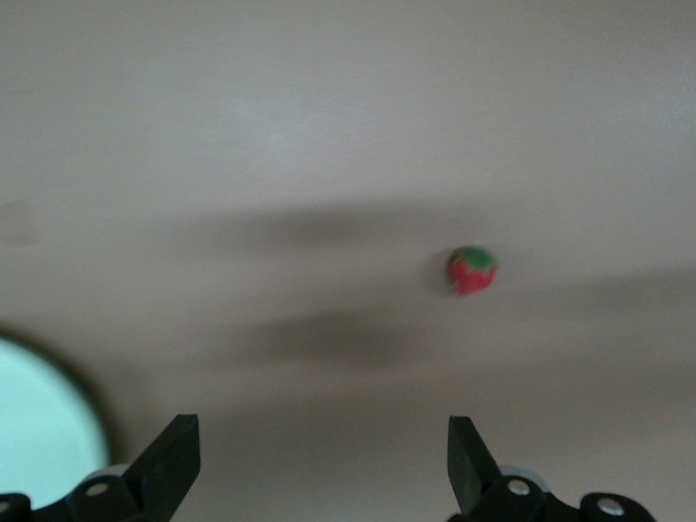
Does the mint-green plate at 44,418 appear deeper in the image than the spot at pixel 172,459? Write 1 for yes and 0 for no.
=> 1
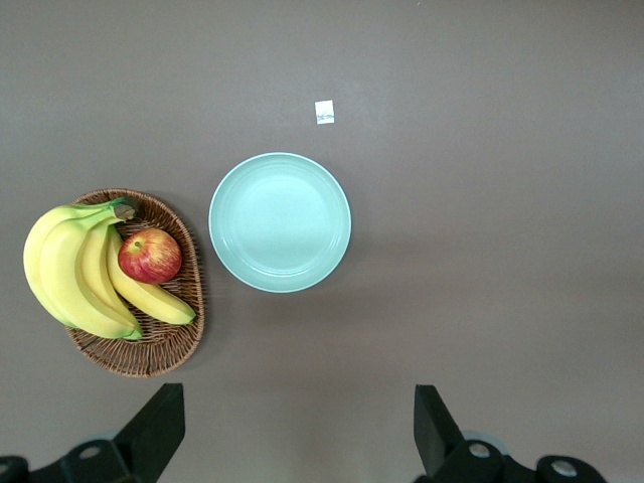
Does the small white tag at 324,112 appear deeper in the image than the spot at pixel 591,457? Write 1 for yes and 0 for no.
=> 0
